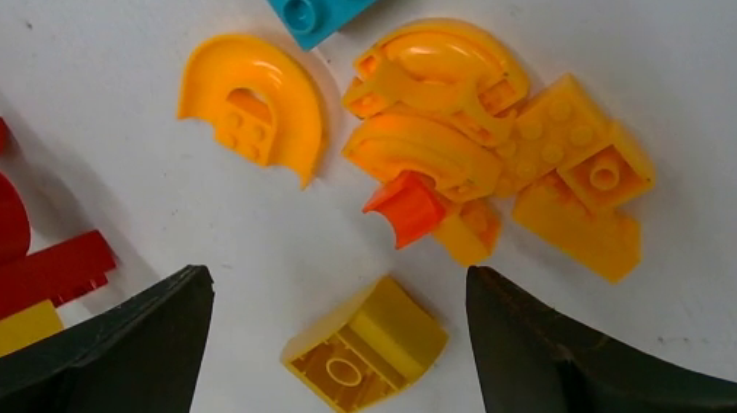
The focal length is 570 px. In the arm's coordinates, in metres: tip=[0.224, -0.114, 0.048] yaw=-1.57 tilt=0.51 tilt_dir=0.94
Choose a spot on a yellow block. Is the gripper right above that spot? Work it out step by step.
Yellow block: pixel (37, 322)
Where the gripper would land: (387, 207)
Gap right in the picture ≈ -0.123 m
Gap up in the picture ≈ -0.056 m
Picture right, in the arm's axes = (cos(yaw), sin(yaw)) = (cos(-1.57), sin(-1.57)) = (0.001, -1.000)
Picture up, in the arm's axes = (-sin(yaw), cos(yaw)) = (1.000, 0.001)
Move = gap right × picture right + gap up × picture up = -0.123 × (0.001, -1.000) + (-0.056) × (1.000, 0.001) = (-0.056, 0.123) m
New position = tip + move = (0.224, -0.114) + (-0.056, 0.123) = (0.168, 0.009) m
Length of the move = √((-0.056)² + 0.123²) = 0.135 m
Lined up (within 0.02 m)? 0.135 ≥ 0.02, so no
